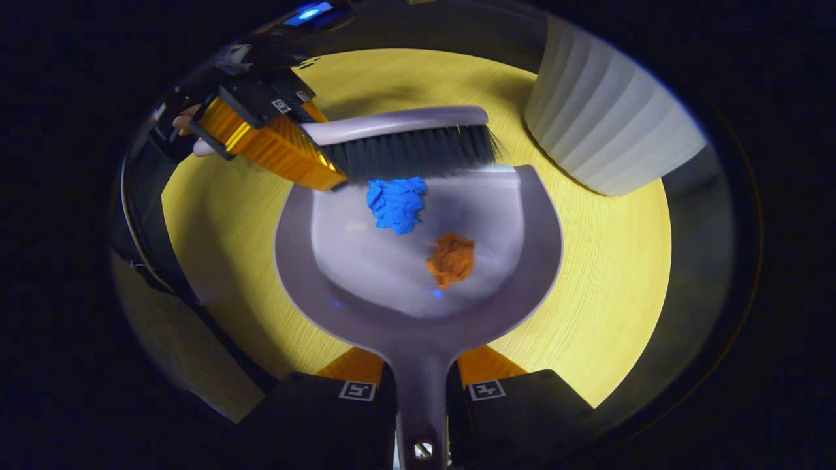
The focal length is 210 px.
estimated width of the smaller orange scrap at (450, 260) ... 3.3 cm.
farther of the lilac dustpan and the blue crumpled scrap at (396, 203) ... The blue crumpled scrap.
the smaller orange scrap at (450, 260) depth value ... 15.4 cm.
